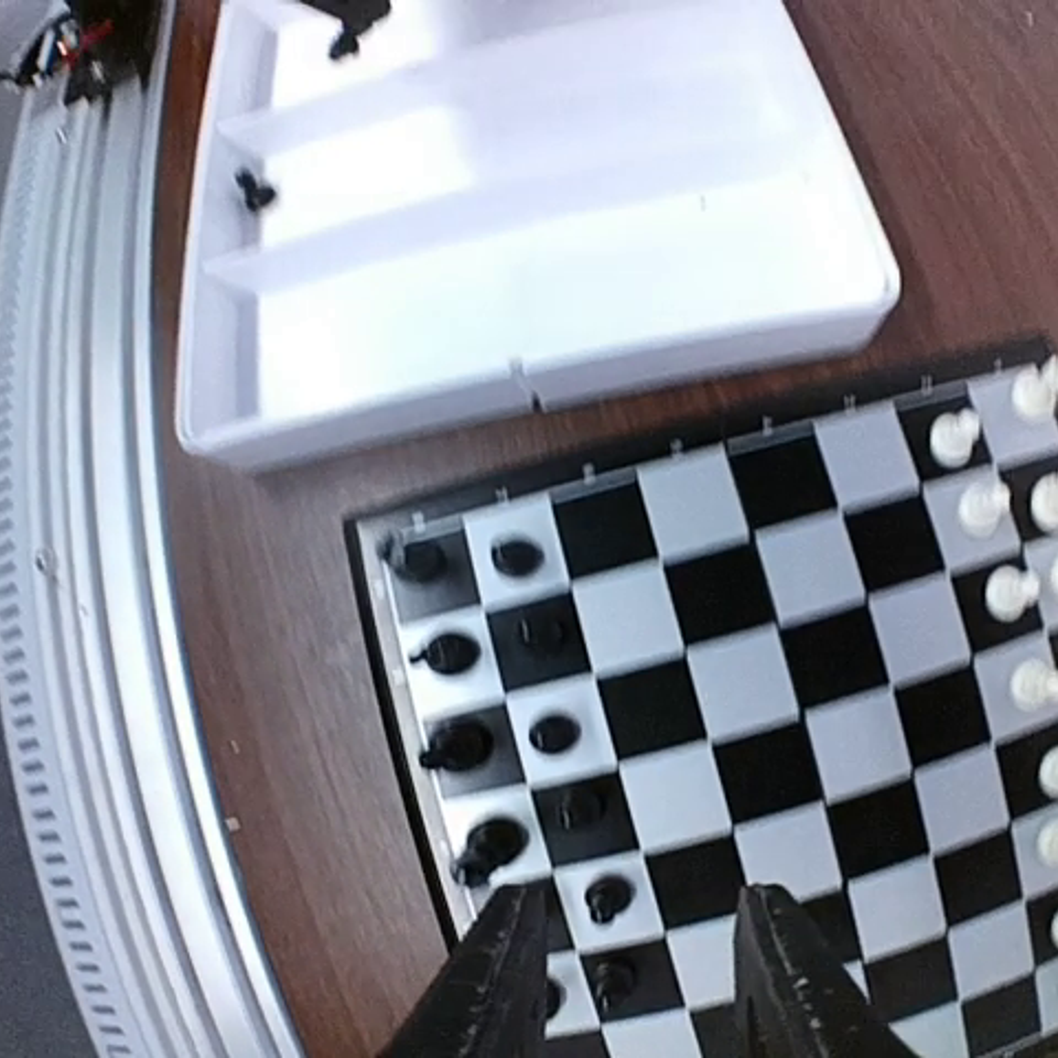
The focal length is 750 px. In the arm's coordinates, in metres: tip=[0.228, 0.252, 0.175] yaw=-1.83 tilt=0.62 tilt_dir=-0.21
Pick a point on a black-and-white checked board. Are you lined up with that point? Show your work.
Black-and-white checked board: at (781, 666)
Where the gripper would land if lowered straight down: (658, 778)
Offset right in the image ~ 0.042 m
Offset up in the image ~ 0.037 m
Image right, in the arm's axes = (cos(yaw), sin(yaw)) = (cos(-1.83), sin(-1.83)) = (-0.256, -0.967)
Image up, in the arm's axes = (-sin(yaw), cos(yaw)) = (0.967, -0.256)
Move = offset right * image right + offset up * image up = 0.042 * (-0.256, -0.967) + 0.037 * (0.967, -0.256) = (0.025, -0.050) m
Target = tip + move = (0.228, 0.252) + (0.025, -0.050) = (0.253, 0.202) m
Distance to move = sqrt(0.025**2 + (-0.050)**2) = 0.056 m
Lined up (within 0.02 m)? 0.056 >= 0.02, so no
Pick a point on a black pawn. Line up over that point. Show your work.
Black pawn: at (452, 651)
Where the gripper would land if lowered straight down: (658, 778)
Offset right in the image ~ -0.069 m
Offset up in the image ~ 0.044 m
Image right, in the arm's axes = (cos(yaw), sin(yaw)) = (cos(-1.83), sin(-1.83)) = (-0.256, -0.967)
Image up, in the arm's axes = (-sin(yaw), cos(yaw)) = (0.967, -0.256)
Move = offset right * image right + offset up * image up = -0.069 * (-0.256, -0.967) + 0.044 * (0.967, -0.256) = (0.060, 0.055) m
Target = tip + move = (0.228, 0.252) + (0.060, 0.055) = (0.288, 0.307) m
Distance to move = sqrt(0.060**2 + 0.055**2) = 0.081 m
Lined up before moving (within 0.02 m)? 0.081 >= 0.02, so no
